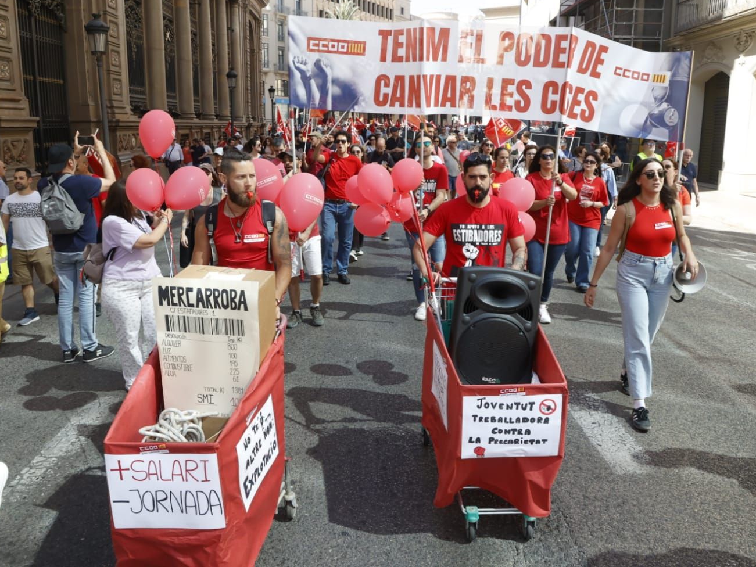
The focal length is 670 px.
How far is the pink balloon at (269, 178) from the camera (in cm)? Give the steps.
Opposite edges: (266, 159), (271, 201)
Real size ≈ 38.2 cm
Size in the image = sqrt((271 - 266)^2 + (201 - 159)^2) = 42 px
Distance = focal length * real size / size in the image = 670 * 38.2 / 42 = 609.4 cm
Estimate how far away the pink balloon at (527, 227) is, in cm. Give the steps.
Opposite edges: (521, 211), (529, 241)
Real size ≈ 27.7 cm
Size in the image = sqrt((529 - 521)^2 + (241 - 211)^2) = 31 px
Distance = focal length * real size / size in the image = 670 * 27.7 / 31 = 598.7 cm
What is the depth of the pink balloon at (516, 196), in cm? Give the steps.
Opposite edges: (505, 182), (533, 202)
Real size ≈ 29.7 cm
Size in the image = sqrt((533 - 505)^2 + (202 - 182)^2) = 34 px
Distance = focal length * real size / size in the image = 670 * 29.7 / 34 = 585.3 cm
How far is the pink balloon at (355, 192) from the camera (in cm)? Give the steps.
Opposite edges: (348, 178), (361, 205)
Real size ≈ 26.2 cm
Size in the image = sqrt((361 - 348)^2 + (205 - 178)^2) = 30 px
Distance = focal length * real size / size in the image = 670 * 26.2 / 30 = 585.1 cm
